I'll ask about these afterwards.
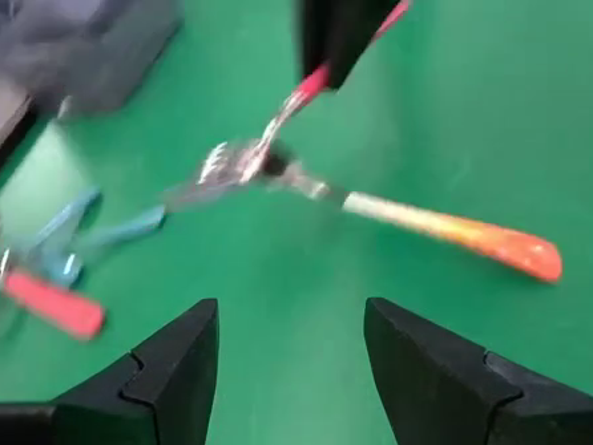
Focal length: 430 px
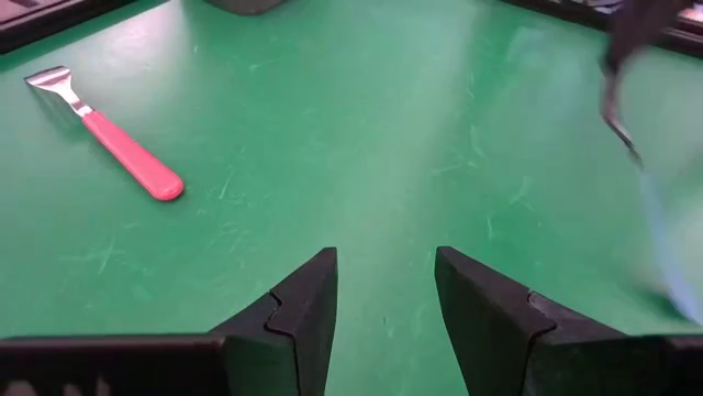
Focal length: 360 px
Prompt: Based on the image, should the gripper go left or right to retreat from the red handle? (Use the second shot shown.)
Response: Right

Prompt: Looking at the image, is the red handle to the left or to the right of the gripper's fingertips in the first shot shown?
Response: Left

